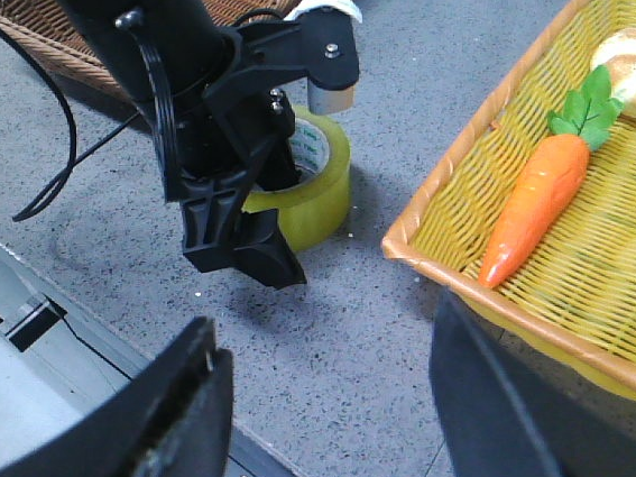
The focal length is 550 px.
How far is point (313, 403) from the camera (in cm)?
31.5
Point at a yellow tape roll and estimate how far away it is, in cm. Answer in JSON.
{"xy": [313, 208], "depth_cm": 36.4}
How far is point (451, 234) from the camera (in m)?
0.346
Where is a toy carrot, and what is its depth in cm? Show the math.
Pixel: (552, 175)
Opposite edges: (526, 166), (575, 193)
Size in the image = sqrt((575 - 526)^2 + (193 - 166)^2) = 56 px
Actual size: about 3.6 cm
Distance = focal length * actual size / size in the image = 550 * 3.6 / 56 = 35.4 cm
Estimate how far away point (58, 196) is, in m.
0.433
